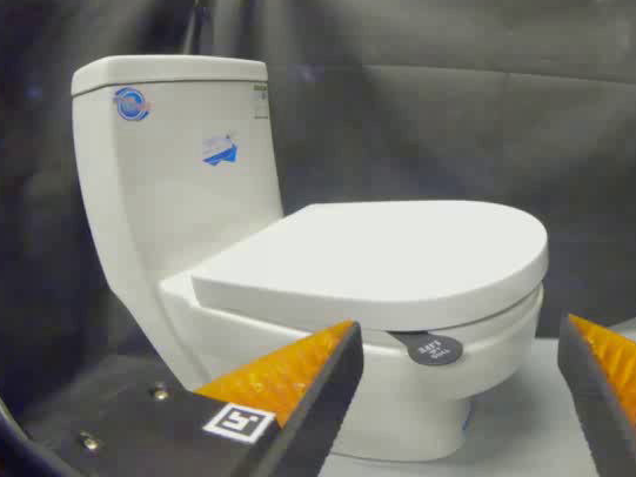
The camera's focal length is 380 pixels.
The black cloth wall seen at (527, 73) sits 61.8 cm from the camera.
The surface at (509, 199) sits 73.4 cm from the camera.
The surface at (620, 112) sits 53.9 cm from the camera.
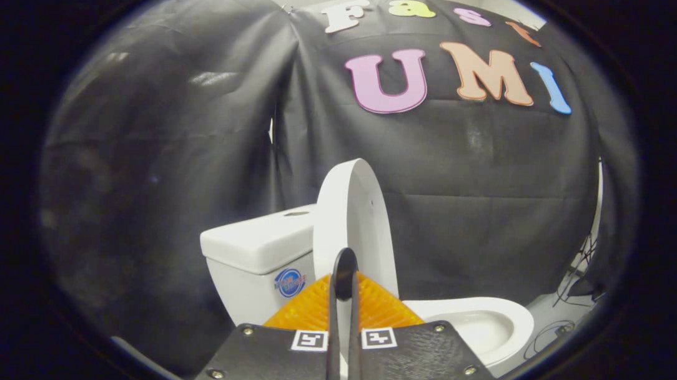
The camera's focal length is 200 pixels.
The tank seen at (261, 243) sits 17.1 cm from the camera.
The surface at (400, 249) sits 69.0 cm from the camera.
The surface at (295, 322) sits 7.8 cm from the camera.
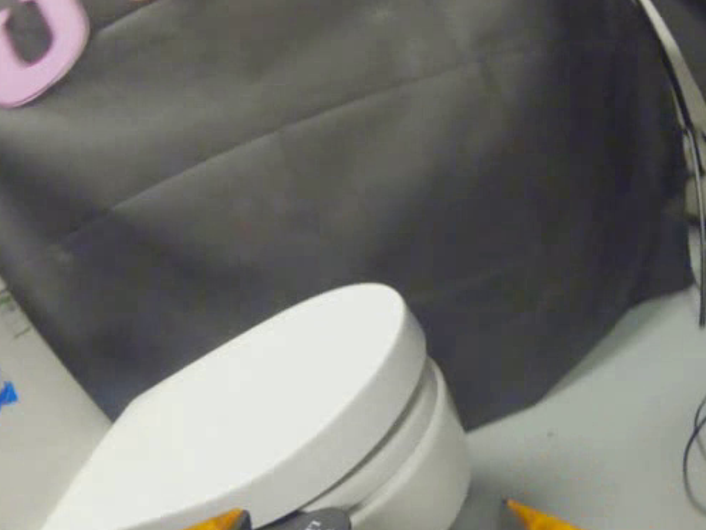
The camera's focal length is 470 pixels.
The surface at (291, 107) sits 71.4 cm from the camera.
The surface at (584, 451) sits 67.9 cm from the camera.
The surface at (389, 37) sits 68.0 cm from the camera.
